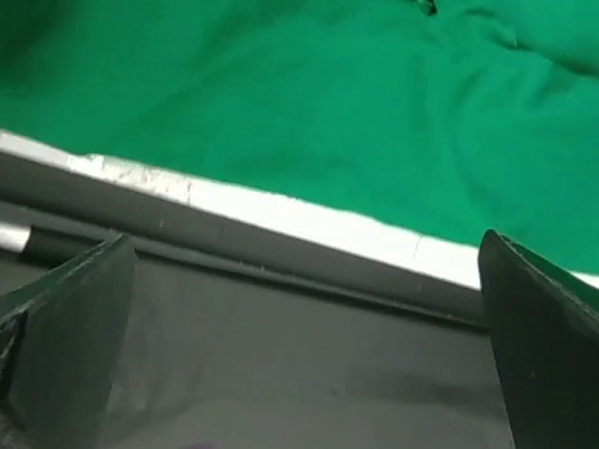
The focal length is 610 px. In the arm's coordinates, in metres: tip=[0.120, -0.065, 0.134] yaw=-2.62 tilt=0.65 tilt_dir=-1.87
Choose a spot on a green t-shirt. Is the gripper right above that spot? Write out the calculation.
Green t-shirt: at (395, 28)
Spot straight below the gripper: (161, 101)
Offset right in the picture ≈ 0.113 m
Offset up in the picture ≈ 0.017 m
Picture right, in the arm's axes = (cos(yaw), sin(yaw)) = (cos(-2.62), sin(-2.62)) = (-0.867, -0.498)
Picture up, in the arm's axes = (-sin(yaw), cos(yaw)) = (0.498, -0.867)
Move = offset right × picture right + offset up × picture up = 0.113 × (-0.867, -0.498) + 0.017 × (0.498, -0.867) = (-0.090, -0.071) m
New position = tip + move = (0.120, -0.065) + (-0.090, -0.071) = (0.030, -0.136) m
Length of the move = √((-0.090)² + (-0.071)²) = 0.115 m
Lined up (within 0.02 m)? 0.115 ≥ 0.02, so no
